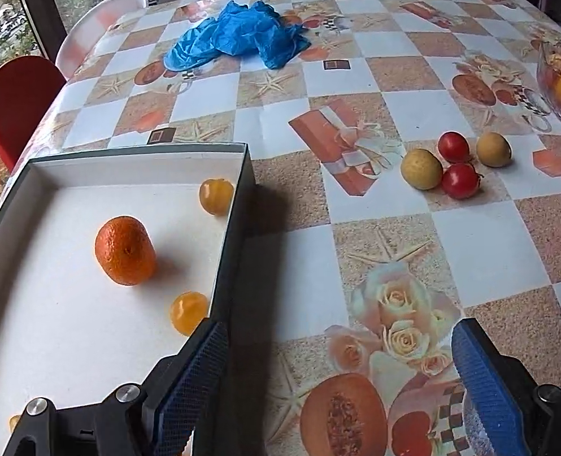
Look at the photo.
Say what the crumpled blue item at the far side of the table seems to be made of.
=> It seems to be made of thin, flexible plastic or rubber, like a disposable glove.
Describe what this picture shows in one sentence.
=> A gripper's view of a table with a checkered, patterned cover, holding a white tray with orange and yellow-orange round fruits, a small cluster of red and yellowish round fruits, and a crumpled blue item at the back.
Which is further off, the spot at x=465, y=20 or the white-lined tray near x=239, y=181? Answer in a sentence.
=> Of the spot at x=465, y=20 and the white-lined tray near x=239, y=181, the one farther from the camera is the spot at x=465, y=20.
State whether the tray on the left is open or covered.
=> The tray is open at the top, with no cover on it.
